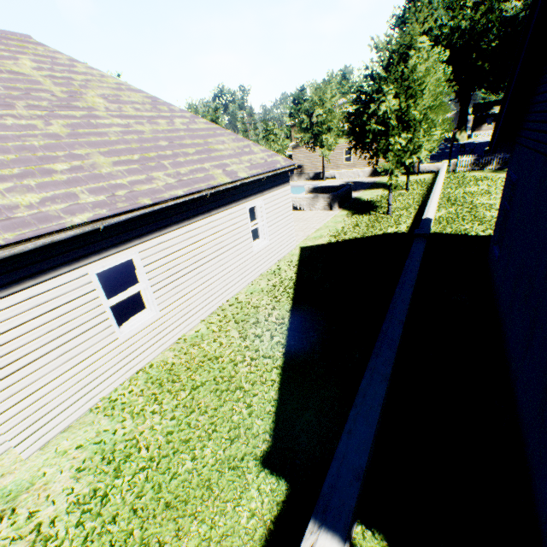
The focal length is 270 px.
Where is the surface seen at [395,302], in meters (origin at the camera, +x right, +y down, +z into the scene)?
(2.66, 0.63, 5.97)

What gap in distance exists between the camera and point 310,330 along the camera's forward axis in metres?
6.68

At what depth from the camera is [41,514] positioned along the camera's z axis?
12.6 feet

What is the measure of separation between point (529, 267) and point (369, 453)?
398cm

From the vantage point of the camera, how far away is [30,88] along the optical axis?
630 centimetres

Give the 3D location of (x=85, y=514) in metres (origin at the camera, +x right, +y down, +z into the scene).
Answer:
(-2.60, 3.32, 3.77)

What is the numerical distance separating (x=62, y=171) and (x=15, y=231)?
5.68 ft

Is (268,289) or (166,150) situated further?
(268,289)

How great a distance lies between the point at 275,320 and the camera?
290 inches

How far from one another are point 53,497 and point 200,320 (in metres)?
4.30

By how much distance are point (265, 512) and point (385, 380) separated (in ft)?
7.88

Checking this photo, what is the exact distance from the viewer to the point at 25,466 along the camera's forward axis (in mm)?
4516

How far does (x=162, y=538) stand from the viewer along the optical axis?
3396mm

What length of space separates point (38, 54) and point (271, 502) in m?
11.6

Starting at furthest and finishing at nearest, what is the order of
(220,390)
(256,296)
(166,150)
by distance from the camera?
(256,296) → (166,150) → (220,390)

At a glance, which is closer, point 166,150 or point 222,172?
point 166,150

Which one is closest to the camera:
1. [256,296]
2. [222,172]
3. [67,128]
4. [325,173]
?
[67,128]

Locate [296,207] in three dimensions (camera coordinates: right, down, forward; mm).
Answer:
(1532, -4480, 18500)

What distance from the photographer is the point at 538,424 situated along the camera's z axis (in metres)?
3.38

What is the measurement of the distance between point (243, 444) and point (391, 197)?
13692mm

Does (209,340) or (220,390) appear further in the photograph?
(209,340)

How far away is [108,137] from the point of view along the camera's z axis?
6.46 meters

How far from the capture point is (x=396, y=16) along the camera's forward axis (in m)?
54.8
